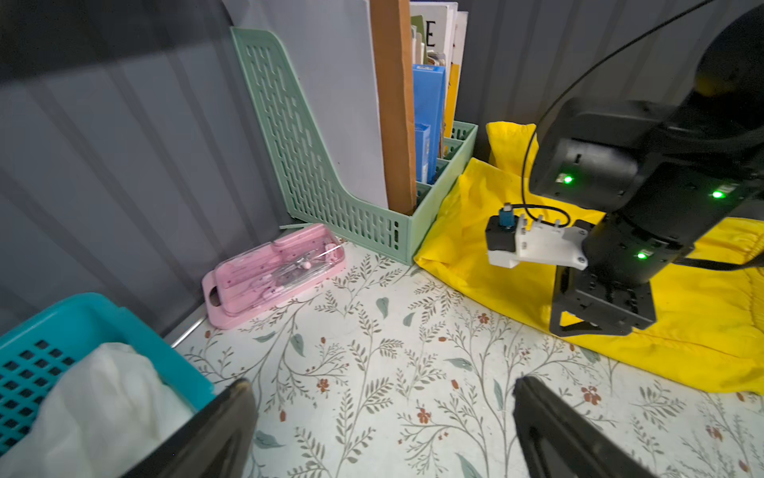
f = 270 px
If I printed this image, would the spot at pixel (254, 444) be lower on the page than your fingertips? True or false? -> True.
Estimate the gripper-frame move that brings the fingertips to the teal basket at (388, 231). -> The gripper should go 1.0cm to the right, 8.0cm down and 28.8cm forward.
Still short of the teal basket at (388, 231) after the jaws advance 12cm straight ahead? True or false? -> true
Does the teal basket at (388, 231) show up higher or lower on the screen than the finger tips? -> In the camera image, the teal basket at (388, 231) appears higher than the finger tips.
